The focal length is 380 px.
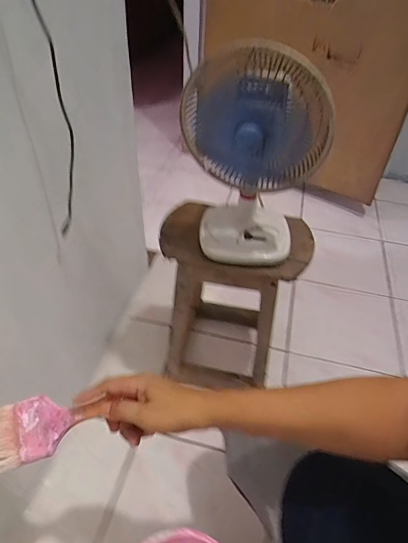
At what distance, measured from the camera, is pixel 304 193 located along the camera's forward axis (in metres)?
1.583

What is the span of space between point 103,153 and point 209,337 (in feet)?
1.819

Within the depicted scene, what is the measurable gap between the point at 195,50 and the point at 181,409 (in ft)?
5.572

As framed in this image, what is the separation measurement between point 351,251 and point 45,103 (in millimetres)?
1238

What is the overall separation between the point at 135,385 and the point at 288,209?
4.433ft

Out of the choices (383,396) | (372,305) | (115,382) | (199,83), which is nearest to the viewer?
(383,396)

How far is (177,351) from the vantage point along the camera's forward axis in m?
0.885

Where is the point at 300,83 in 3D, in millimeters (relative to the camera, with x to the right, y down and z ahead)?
(133, -259, 524)

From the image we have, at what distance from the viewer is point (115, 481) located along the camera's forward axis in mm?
772

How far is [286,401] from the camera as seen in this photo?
42.1 centimetres

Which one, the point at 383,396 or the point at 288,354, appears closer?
the point at 383,396

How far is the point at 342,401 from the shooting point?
0.411 meters

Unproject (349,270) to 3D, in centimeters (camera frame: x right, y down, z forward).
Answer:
(58.2, -0.3, 153.1)

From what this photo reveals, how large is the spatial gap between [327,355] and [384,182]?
1078mm

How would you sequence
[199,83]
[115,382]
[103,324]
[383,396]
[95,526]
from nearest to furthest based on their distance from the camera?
1. [383,396]
2. [115,382]
3. [199,83]
4. [95,526]
5. [103,324]

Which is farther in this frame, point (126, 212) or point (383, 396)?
point (126, 212)

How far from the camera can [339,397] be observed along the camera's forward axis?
0.414 metres

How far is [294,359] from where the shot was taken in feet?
3.403

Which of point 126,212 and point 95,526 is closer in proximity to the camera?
point 95,526

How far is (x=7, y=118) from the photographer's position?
0.522 m

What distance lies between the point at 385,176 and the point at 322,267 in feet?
1.977

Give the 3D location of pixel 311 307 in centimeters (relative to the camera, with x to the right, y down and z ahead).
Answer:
(33.5, 11.4, 118.6)

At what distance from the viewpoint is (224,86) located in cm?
56.7
